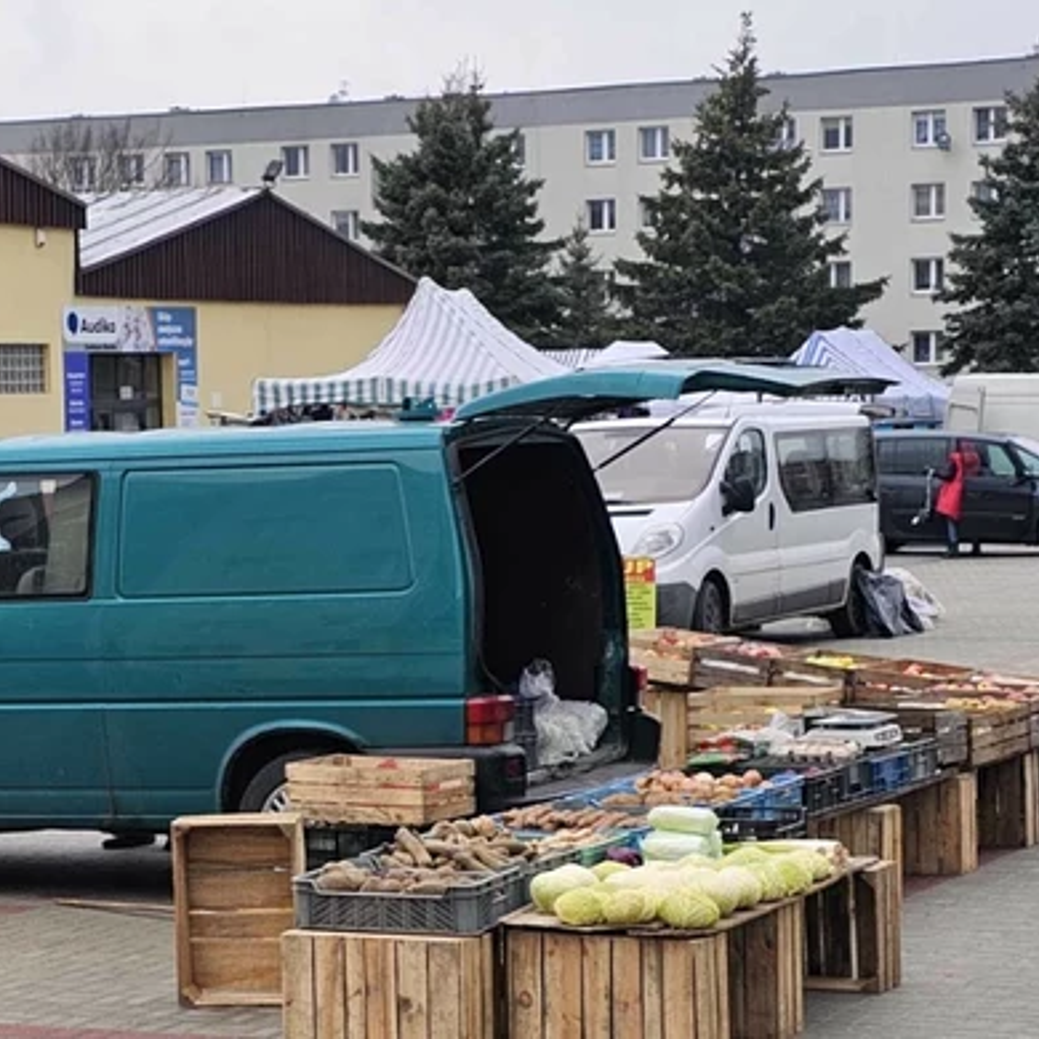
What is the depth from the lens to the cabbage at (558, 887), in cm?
808.6
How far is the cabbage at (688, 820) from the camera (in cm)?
900.0
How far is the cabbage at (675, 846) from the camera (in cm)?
871.1
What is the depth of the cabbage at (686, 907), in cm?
778.9
